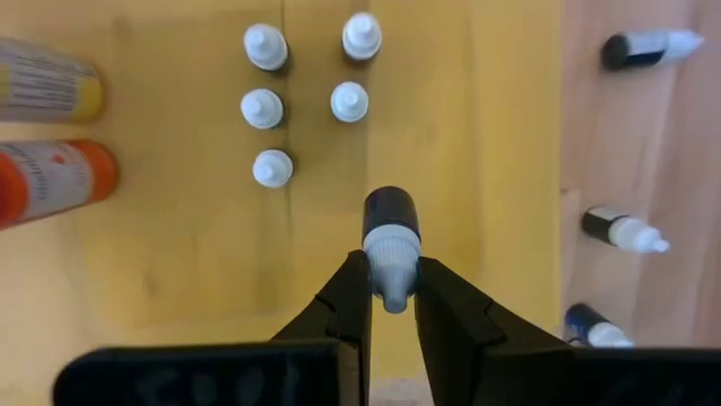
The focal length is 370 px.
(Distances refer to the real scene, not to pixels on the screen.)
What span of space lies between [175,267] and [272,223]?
0.206 ft

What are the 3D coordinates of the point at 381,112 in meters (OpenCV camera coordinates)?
(0.010, -0.052, 0.202)

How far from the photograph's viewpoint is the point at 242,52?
0.19 meters

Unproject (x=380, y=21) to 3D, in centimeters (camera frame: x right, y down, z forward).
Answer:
(0.9, -9.8, 19.2)

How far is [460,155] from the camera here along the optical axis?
21.0 cm

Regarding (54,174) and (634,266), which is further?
(634,266)

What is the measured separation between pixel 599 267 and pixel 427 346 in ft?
0.65

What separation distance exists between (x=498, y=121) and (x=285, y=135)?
4.74 inches

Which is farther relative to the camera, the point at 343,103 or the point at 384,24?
the point at 384,24

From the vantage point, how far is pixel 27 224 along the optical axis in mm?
201

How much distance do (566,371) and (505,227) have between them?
19.2 cm

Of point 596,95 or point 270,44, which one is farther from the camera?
point 596,95

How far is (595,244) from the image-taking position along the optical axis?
0.23m

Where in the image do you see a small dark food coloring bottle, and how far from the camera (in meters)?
(391, 211), 0.115 meters

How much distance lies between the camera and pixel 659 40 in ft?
0.62

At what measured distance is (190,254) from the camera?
0.21 meters

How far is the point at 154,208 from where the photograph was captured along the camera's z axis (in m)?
0.20

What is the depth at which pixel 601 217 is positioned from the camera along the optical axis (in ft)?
0.70
